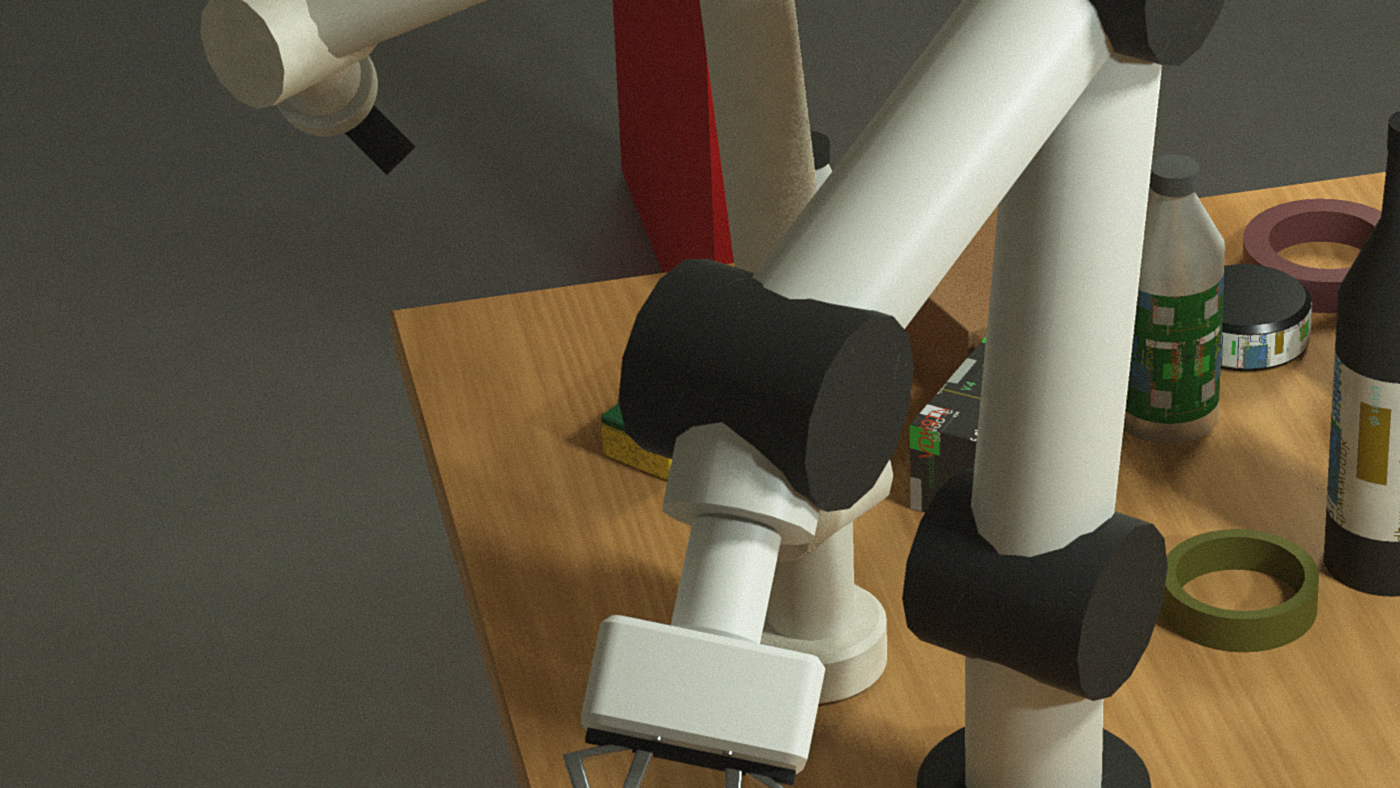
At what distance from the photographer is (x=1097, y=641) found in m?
2.172

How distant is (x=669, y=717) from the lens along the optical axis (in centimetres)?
194.3

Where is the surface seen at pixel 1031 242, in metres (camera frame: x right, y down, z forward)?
(0.167, -0.076, 2.101)

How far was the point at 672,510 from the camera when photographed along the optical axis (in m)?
1.993

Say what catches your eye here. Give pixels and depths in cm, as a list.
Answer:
- bottle (1176, 312): 257.3 cm

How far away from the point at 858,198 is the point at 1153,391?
0.653 meters

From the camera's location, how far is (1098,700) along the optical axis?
2.238m

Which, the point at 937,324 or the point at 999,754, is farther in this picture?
the point at 937,324

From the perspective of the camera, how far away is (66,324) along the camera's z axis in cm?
407.1

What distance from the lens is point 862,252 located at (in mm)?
1986

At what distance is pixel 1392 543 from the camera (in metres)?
2.458

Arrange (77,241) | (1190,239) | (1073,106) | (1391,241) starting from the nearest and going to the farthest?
(1073,106), (1391,241), (1190,239), (77,241)

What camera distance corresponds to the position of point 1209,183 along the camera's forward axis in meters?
4.223

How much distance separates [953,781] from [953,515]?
6.87 inches

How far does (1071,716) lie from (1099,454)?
15.9 centimetres

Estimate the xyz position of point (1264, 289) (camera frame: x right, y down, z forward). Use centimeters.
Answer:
(36.7, -6.8, 271.1)

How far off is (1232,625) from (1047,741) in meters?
0.241

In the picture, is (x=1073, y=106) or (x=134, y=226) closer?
(x=1073, y=106)
